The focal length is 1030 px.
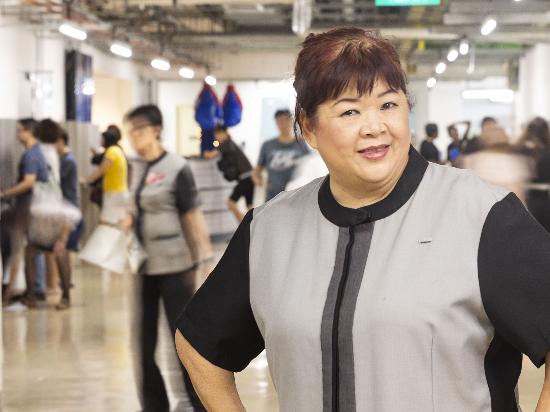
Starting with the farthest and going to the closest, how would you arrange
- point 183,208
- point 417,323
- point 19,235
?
point 19,235 > point 183,208 > point 417,323

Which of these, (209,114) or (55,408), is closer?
(55,408)

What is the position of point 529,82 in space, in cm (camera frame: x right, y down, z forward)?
(486, -238, 1952)

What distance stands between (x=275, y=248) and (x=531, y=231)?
1.47 feet

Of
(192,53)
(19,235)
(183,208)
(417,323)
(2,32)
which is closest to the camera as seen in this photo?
(417,323)

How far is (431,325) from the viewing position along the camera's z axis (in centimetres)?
161

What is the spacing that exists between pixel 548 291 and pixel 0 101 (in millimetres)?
13729

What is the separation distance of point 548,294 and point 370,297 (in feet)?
0.93

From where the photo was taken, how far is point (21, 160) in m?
9.50

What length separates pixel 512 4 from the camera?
38.3 feet

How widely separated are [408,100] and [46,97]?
15.1 meters

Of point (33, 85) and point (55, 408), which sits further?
point (33, 85)

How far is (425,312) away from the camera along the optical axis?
1.60 meters

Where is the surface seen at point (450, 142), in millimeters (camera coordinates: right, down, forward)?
(3307, -1199, 19316)

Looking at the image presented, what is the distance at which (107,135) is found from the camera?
1125 cm

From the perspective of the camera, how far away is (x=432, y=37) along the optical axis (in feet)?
48.8

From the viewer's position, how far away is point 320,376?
5.50ft

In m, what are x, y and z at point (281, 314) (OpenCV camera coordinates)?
(0.01, 0.18, 1.72)

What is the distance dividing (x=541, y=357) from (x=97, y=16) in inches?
576

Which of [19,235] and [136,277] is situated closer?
[136,277]

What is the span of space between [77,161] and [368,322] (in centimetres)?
1278

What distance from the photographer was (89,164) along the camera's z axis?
604 inches

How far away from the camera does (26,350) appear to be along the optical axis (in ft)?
26.5
